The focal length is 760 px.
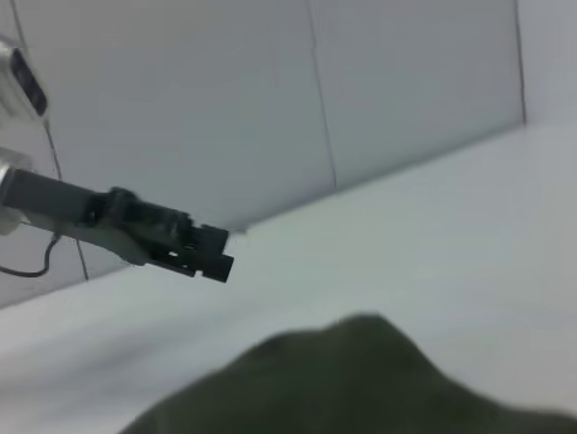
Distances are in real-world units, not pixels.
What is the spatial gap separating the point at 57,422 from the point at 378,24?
2.481ft

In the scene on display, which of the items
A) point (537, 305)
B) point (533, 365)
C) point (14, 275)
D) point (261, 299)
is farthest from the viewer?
point (14, 275)

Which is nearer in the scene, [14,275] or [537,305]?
[537,305]

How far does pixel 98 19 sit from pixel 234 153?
241 mm

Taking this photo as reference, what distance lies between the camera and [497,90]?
1.249 meters

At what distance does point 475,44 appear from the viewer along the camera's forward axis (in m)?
1.214

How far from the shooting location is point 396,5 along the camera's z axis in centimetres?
112.7

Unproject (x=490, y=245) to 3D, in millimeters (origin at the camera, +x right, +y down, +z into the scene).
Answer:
(203, 29, 776)

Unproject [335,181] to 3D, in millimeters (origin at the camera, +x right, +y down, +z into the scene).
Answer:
(69, -52, 1111)

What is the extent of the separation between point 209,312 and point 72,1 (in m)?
0.402

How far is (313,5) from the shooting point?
105.2 cm

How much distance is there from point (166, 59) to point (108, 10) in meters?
0.090

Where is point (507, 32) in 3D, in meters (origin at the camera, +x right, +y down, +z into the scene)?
(0.347, -0.293, 1.242)

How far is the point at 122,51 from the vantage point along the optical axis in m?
0.915

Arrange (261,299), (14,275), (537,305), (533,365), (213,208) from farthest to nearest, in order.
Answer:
(213,208) > (14,275) > (261,299) > (537,305) > (533,365)

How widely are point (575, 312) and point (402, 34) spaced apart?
64.2 centimetres

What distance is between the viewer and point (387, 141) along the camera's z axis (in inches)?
45.36

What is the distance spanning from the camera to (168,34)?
0.944m

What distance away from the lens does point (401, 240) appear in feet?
2.780

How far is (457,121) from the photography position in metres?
1.219

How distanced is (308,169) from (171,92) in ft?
0.763

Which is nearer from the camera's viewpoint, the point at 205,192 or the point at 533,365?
the point at 533,365

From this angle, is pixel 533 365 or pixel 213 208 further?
pixel 213 208
